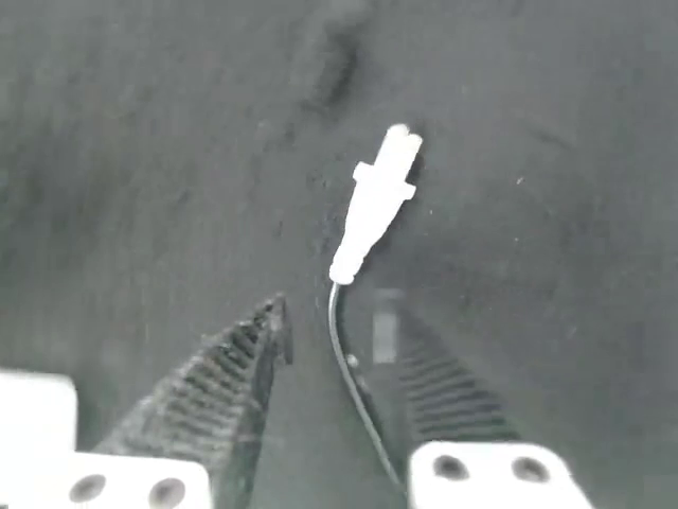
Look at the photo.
In camera coordinates, point (574, 140) has a depth of 17 centimetres.
From the viewpoint of this photo, point (209, 56) is 16 centimetres away.
Judging by eye, the white plug at (373, 206) is 16 centimetres from the camera.
Point (458, 386) is at a depth of 10 centimetres.
The straight-line distance between point (574, 140) and the white plug at (373, 206) is 8 centimetres.
The camera depth at point (662, 299) is 18 centimetres.
